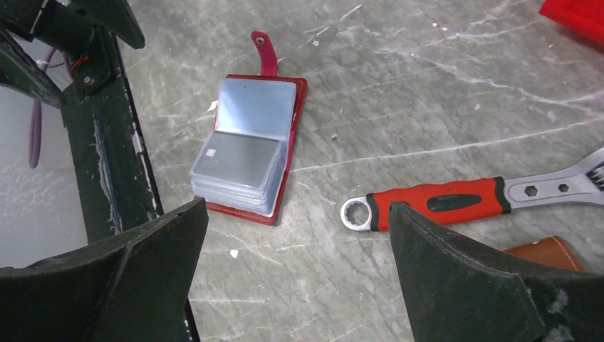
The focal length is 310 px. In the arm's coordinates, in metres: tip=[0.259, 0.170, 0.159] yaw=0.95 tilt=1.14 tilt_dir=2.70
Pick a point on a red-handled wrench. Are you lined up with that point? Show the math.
Red-handled wrench: at (460, 201)
Going straight down, the gripper lands at: (357, 224)
Offset right in the image ≈ 0.084 m
Offset up in the image ≈ 0.016 m
Image right, in the arm's axes = (cos(yaw), sin(yaw)) = (cos(0.95), sin(0.95)) = (0.582, 0.813)
Image up, in the arm's axes = (-sin(yaw), cos(yaw)) = (-0.813, 0.582)
Move = offset right × image right + offset up × image up = 0.084 × (0.582, 0.813) + 0.016 × (-0.813, 0.582) = (0.036, 0.078) m
Goal = tip + move = (0.259, 0.170) + (0.036, 0.078) = (0.295, 0.248) m
Length of the move = √(0.036² + 0.078²) = 0.086 m
Lined up (within 0.02 m)? 0.086 ≥ 0.02, so no
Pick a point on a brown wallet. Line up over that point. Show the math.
Brown wallet: at (548, 251)
Going straight down, the gripper lands at: (357, 224)
Offset right in the image ≈ 0.138 m
Offset up in the image ≈ -0.022 m
Image right, in the arm's axes = (cos(yaw), sin(yaw)) = (cos(0.95), sin(0.95)) = (0.582, 0.813)
Image up, in the arm's axes = (-sin(yaw), cos(yaw)) = (-0.813, 0.582)
Move = offset right × image right + offset up × image up = 0.138 × (0.582, 0.813) + (-0.022) × (-0.813, 0.582) = (0.098, 0.099) m
Goal = tip + move = (0.259, 0.170) + (0.098, 0.099) = (0.357, 0.269) m
Length of the move = √(0.098² + 0.099²) = 0.139 m
Lined up already (within 0.02 m)? 0.139 ≥ 0.02, so no
